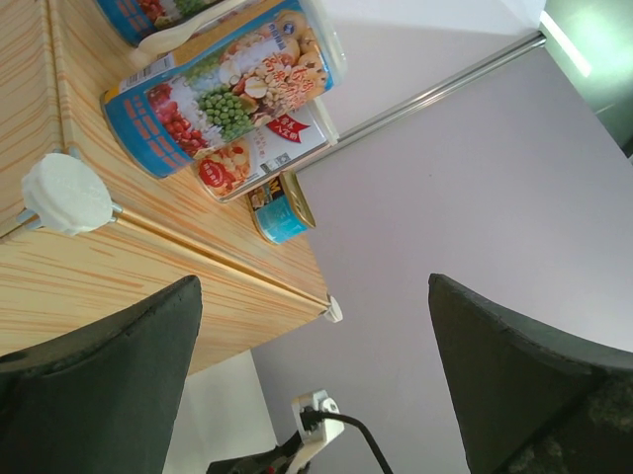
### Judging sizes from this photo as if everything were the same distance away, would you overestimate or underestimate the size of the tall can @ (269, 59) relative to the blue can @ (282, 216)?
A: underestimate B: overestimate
B

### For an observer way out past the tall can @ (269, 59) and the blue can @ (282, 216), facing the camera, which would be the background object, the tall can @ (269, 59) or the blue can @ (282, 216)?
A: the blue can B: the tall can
B

